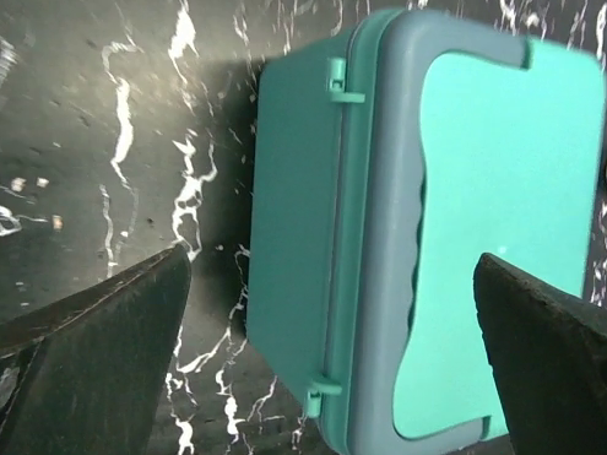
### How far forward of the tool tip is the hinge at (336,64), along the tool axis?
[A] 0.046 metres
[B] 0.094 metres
B

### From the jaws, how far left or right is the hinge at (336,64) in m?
Right by 0.002 metres

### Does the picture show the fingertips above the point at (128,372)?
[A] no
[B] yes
B

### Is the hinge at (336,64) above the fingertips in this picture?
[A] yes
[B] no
A

